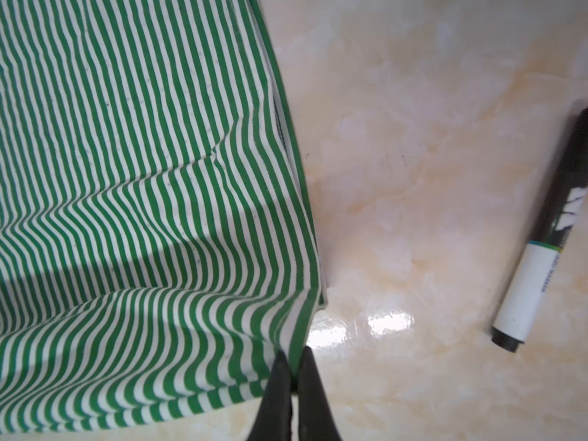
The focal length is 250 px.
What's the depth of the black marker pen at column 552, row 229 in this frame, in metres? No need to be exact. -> 0.15
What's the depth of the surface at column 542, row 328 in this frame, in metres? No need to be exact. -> 0.16
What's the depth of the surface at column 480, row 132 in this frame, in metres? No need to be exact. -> 0.16
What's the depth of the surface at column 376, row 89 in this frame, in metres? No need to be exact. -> 0.17
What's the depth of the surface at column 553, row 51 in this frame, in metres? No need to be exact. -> 0.15
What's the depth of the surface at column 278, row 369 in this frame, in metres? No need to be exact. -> 0.08
